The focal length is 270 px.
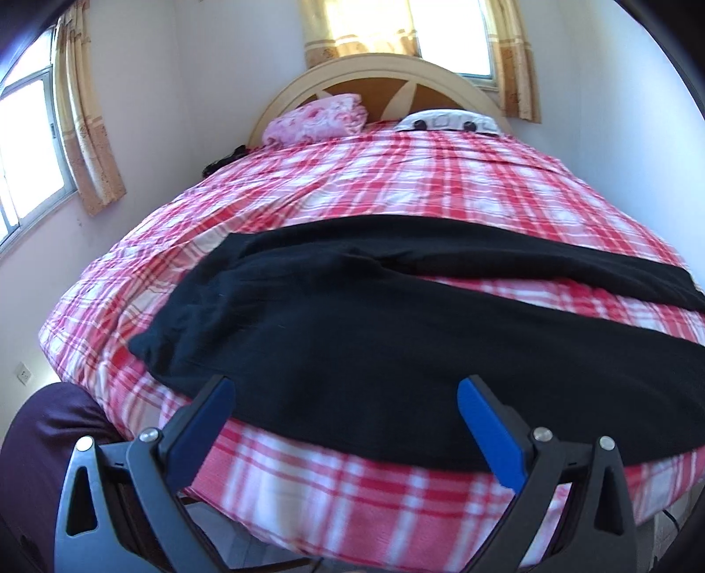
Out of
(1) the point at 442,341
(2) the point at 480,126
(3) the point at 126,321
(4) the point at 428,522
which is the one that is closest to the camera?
(4) the point at 428,522

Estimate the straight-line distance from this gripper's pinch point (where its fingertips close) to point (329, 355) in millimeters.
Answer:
57

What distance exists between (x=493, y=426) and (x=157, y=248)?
588mm

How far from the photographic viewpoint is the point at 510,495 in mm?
109

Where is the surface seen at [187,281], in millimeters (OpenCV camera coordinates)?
(-207, -25, 312)

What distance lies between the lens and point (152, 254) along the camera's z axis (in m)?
0.442

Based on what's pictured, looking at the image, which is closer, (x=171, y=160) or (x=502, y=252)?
(x=502, y=252)

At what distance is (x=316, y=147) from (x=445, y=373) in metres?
1.155

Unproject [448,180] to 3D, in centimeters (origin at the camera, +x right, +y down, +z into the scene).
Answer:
(23.1, -26.8, 52.4)

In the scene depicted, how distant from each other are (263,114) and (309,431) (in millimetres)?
2103

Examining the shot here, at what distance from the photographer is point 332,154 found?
878 mm

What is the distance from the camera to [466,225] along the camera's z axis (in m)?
0.287

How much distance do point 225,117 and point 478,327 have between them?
2318 mm

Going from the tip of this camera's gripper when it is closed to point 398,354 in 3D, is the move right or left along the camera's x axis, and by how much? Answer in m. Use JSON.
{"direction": "right", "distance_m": 0.037}

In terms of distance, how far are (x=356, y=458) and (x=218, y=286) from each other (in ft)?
0.728

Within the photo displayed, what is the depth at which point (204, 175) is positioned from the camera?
5.098 ft

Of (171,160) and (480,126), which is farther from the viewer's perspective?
(171,160)

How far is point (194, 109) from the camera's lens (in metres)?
1.588

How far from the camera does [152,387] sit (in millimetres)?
211

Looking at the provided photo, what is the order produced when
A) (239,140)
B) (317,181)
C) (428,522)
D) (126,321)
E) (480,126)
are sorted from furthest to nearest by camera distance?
(239,140)
(480,126)
(317,181)
(126,321)
(428,522)

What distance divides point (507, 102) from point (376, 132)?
37.41 inches

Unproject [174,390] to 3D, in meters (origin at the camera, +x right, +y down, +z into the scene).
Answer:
(-0.156, 0.082, 0.201)

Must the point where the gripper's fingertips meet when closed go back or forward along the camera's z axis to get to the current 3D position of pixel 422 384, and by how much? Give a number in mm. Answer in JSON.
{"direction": "forward", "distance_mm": 32}

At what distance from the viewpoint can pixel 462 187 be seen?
48.6 centimetres

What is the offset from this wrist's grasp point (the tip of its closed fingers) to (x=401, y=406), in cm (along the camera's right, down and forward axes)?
(3.6, 3.1, 2.6)

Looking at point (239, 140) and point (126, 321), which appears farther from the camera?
point (239, 140)

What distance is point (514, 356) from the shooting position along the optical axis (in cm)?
15.9
